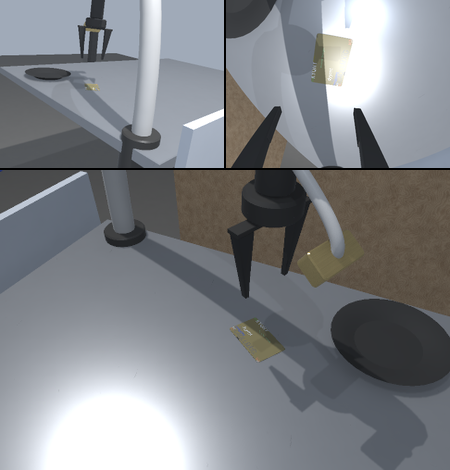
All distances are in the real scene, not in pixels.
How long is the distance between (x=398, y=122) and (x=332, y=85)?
18.2 cm

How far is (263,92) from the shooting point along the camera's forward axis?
0.264 metres

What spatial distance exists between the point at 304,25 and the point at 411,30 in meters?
0.162

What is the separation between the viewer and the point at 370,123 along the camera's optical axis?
0.311 m

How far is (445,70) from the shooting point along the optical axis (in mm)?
233

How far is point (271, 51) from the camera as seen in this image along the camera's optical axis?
0.711 ft

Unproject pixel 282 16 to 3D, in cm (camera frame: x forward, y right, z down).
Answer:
(18.6, -8.0, -9.8)

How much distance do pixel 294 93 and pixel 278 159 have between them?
60.5cm

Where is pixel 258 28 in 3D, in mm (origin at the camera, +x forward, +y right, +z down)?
(194, -124, -88)

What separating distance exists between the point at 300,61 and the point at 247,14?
4.55 inches

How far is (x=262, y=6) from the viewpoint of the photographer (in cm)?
16.3

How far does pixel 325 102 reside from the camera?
0.906ft

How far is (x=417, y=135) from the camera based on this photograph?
1.130 feet

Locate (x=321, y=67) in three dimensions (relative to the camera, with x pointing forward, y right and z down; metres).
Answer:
(0.233, -0.026, -0.026)

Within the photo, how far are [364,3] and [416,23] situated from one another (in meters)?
0.087

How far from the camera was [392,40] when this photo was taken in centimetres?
20.7

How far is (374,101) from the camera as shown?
274mm
